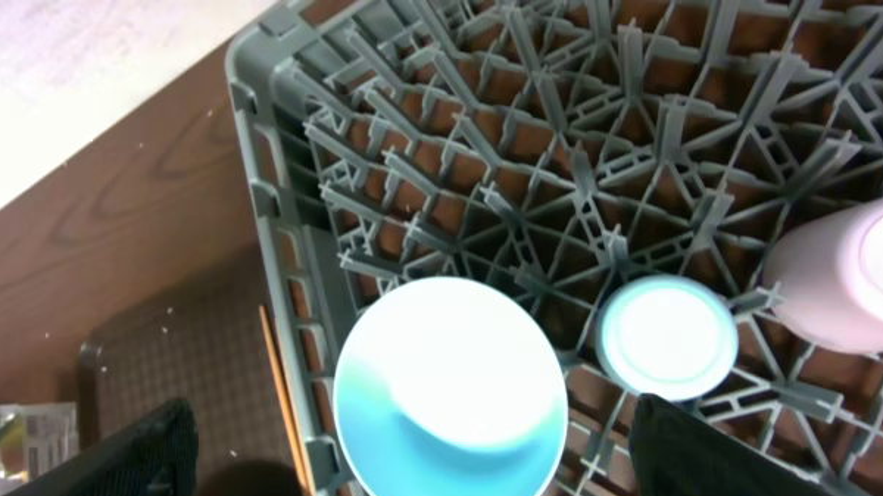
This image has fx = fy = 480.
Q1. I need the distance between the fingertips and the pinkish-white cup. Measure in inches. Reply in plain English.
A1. Distance from the fingertips to the pinkish-white cup: 8.3 inches.

